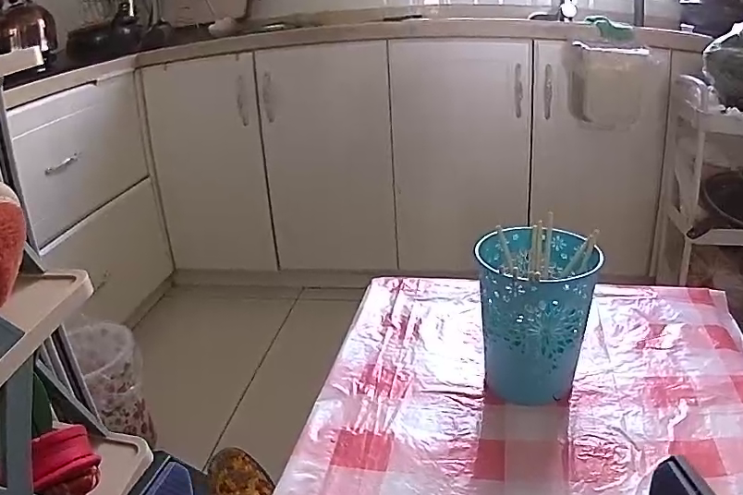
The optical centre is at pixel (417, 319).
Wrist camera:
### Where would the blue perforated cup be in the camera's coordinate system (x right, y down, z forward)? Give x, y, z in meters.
(0.116, 0.016, 0.537)

